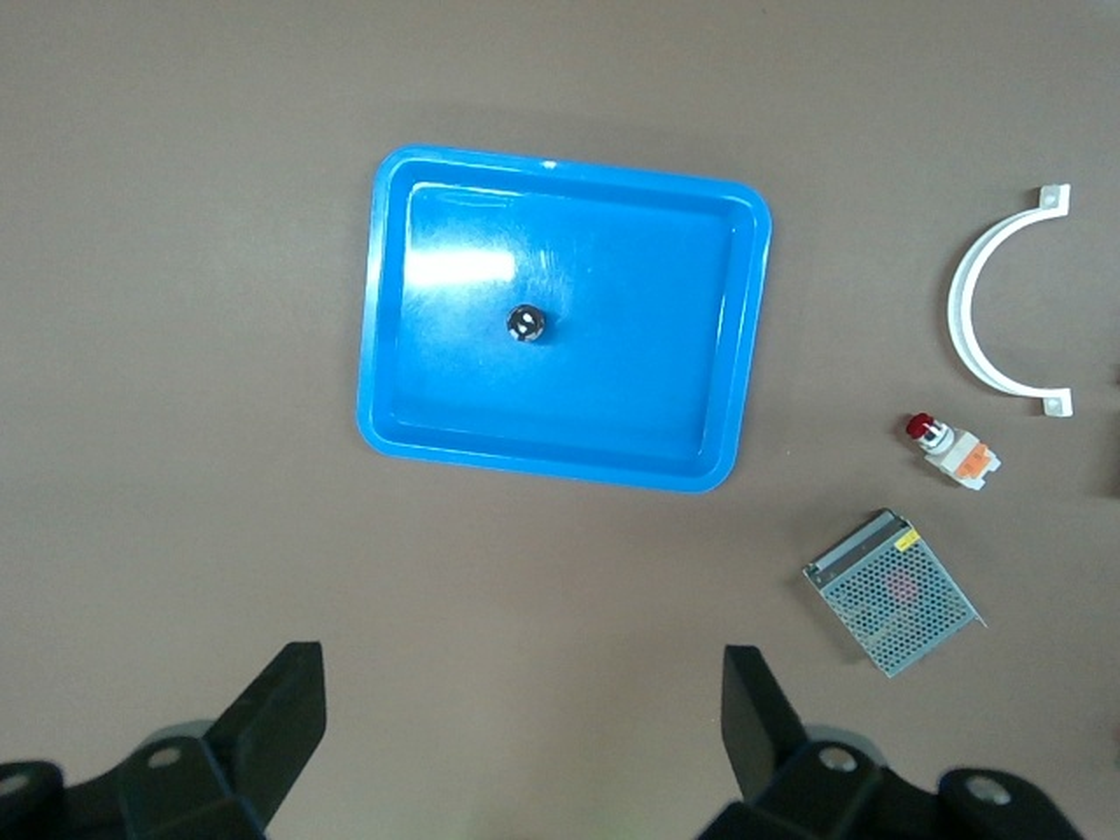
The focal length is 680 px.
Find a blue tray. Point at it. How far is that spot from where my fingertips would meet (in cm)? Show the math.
Where the fingertips would meet: pixel (522, 683), depth: about 16.4 cm
Blue tray: pixel (639, 266), depth: about 59.3 cm
Forward = object depth - fingertip depth = 59.3 - 16.4 = 42.9 cm
Right of the fingertips: about 7.5 cm
Down from the fingertips: about -20.3 cm
Straight-line distance = sqrt(forward^2 + right^2 + down^2) = sqrt(42.9^2 + 7.5^2 + (-20.3)^2) = 48.0 cm
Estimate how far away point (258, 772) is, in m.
0.120
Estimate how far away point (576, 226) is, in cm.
58.9
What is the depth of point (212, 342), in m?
0.609
